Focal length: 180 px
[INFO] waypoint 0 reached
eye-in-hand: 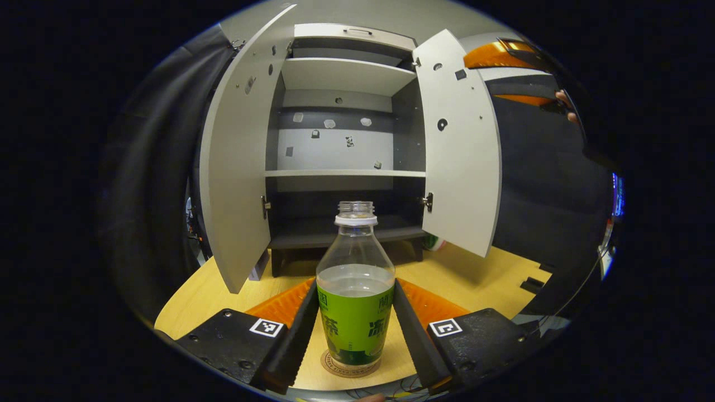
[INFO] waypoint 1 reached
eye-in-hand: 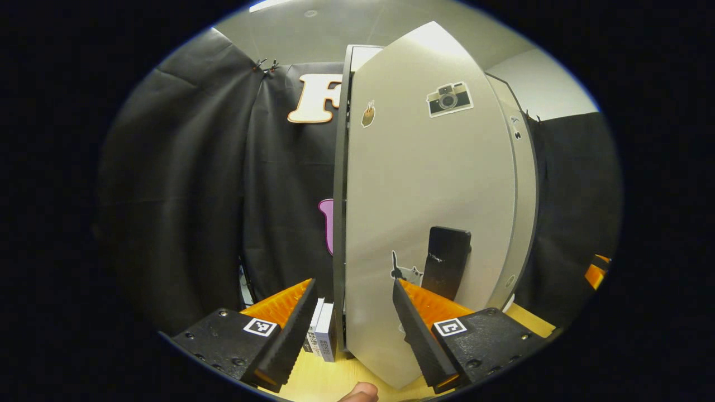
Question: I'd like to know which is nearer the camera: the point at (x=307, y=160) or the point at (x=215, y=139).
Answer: the point at (x=215, y=139)

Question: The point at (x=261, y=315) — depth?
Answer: roughly 7.4 centimeters

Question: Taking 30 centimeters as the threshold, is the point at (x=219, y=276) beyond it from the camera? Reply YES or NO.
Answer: YES

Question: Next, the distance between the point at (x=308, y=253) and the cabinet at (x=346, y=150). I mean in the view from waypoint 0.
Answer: roughly 46.8 centimeters

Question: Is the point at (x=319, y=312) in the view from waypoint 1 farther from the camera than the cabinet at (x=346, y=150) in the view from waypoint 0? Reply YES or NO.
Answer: NO

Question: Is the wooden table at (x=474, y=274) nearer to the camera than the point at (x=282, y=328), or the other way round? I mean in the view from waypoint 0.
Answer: the point at (x=282, y=328)

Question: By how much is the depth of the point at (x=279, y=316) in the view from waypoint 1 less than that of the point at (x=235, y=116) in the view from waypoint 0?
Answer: 10.9 centimeters

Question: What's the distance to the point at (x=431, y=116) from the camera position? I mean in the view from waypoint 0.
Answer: roughly 43.1 centimeters

